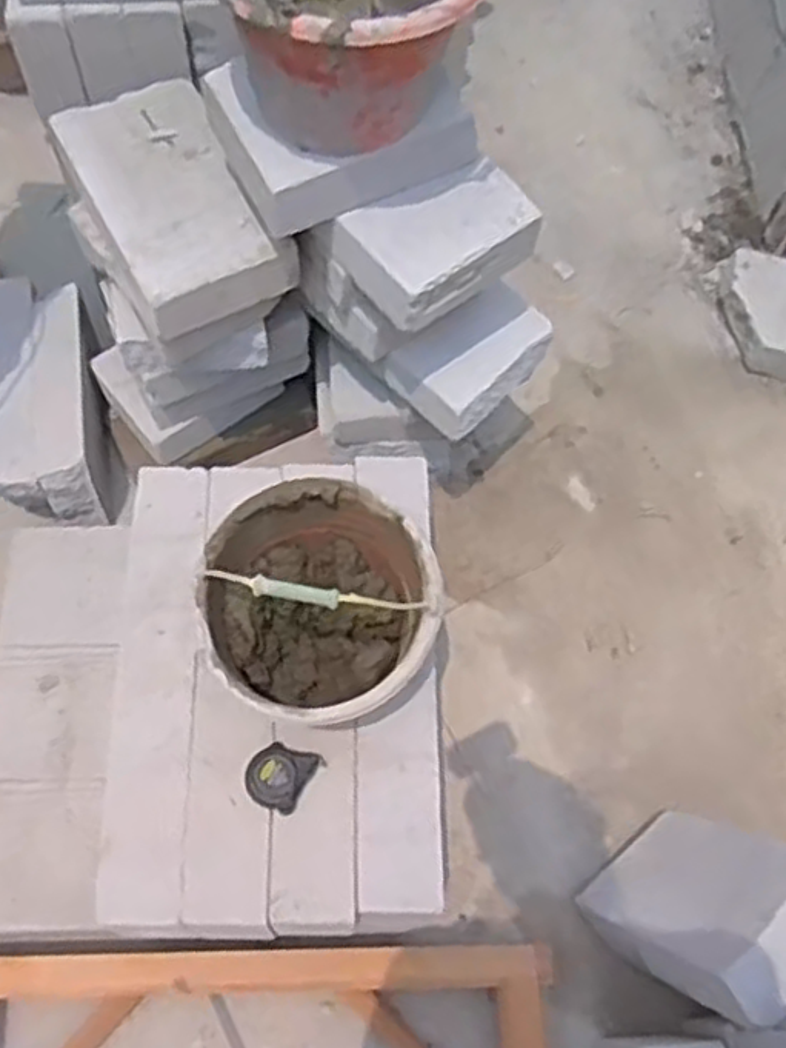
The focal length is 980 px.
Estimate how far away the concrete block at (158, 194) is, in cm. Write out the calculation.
Endpoints: (125, 94), (229, 316)
True size ~ 31.3 cm
Apparent size = sqrt((229 - 125)**2 + (316 - 94)**2) = 245 px
Depth = focal length * true size / apparent size = 980 * 31.3 / 245 = 125.2 cm
